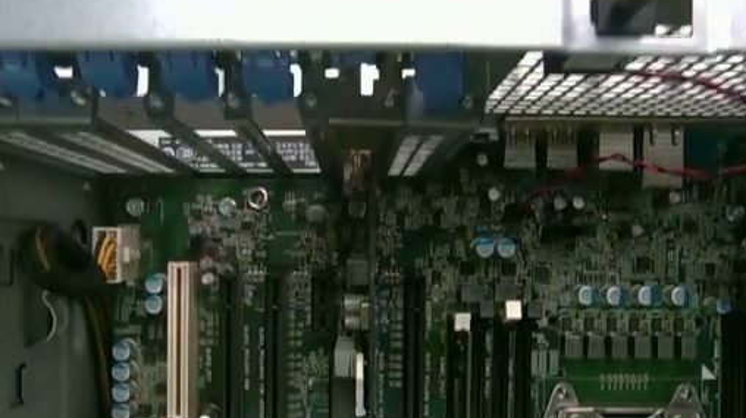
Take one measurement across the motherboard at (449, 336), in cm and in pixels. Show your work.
True span ≈ 27.7 cm
Endpoints: (114, 321), (728, 349)
Span in pixels = √((728 - 114)² + (349 - 321)²) = 615 px
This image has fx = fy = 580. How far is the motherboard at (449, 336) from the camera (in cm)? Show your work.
Distance = focal length · true span / span in pixels = 580 · 27.7 / 615 = 26.1 cm
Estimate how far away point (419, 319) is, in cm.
25.9
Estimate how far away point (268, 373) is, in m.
0.260
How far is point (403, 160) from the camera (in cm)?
20.9
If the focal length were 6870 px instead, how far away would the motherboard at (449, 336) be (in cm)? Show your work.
Distance = focal length · true span / span in pixels = 6870 · 27.7 / 615 = 309.4 cm
